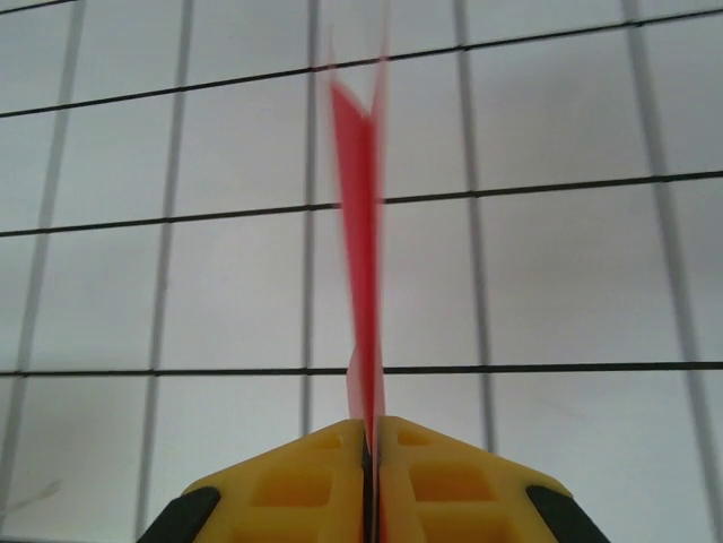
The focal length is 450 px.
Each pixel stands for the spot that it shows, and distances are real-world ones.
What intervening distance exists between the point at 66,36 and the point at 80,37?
0.048 ft

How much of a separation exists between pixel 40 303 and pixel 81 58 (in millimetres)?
195

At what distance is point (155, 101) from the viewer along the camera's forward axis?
0.323m

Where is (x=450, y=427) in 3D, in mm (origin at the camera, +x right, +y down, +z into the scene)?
(47, 80, 237)

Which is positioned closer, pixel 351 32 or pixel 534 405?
pixel 534 405

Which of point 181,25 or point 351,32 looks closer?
point 351,32

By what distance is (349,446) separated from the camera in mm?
76

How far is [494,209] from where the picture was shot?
0.257 metres

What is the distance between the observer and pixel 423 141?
0.902 ft

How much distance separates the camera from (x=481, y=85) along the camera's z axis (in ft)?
0.904

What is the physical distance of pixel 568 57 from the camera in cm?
26.9

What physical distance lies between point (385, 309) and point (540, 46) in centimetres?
18.8

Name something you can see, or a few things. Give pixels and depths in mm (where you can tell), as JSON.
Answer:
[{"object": "paper plane", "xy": [359, 215]}, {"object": "white gridded worktop", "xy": [136, 283], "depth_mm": 293}]

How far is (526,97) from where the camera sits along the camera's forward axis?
0.268 meters

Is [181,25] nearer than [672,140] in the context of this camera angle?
No

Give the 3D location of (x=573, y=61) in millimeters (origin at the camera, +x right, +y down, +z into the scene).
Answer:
(128, -130, 267)

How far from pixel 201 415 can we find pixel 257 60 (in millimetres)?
241

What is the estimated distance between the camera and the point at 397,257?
262mm
